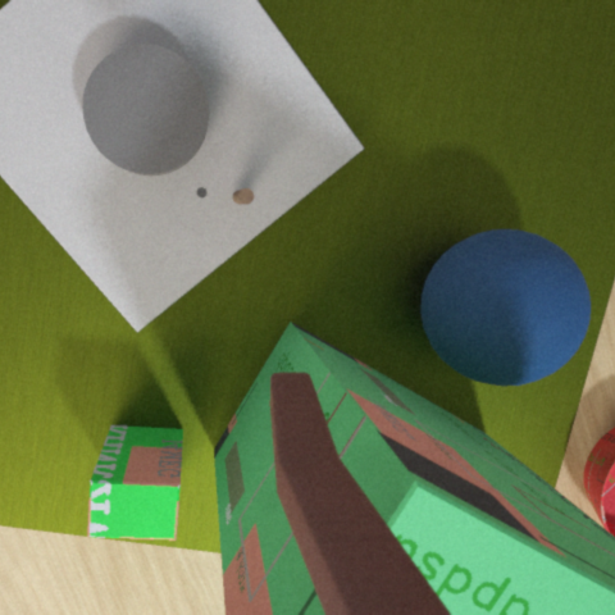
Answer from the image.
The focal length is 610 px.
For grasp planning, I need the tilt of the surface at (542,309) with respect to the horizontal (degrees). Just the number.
9
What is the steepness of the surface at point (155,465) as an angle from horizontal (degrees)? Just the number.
90
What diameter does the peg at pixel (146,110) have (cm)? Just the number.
5
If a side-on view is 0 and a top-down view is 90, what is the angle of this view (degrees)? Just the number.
76
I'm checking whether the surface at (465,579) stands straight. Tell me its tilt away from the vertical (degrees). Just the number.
90
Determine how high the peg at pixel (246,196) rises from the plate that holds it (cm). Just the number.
4
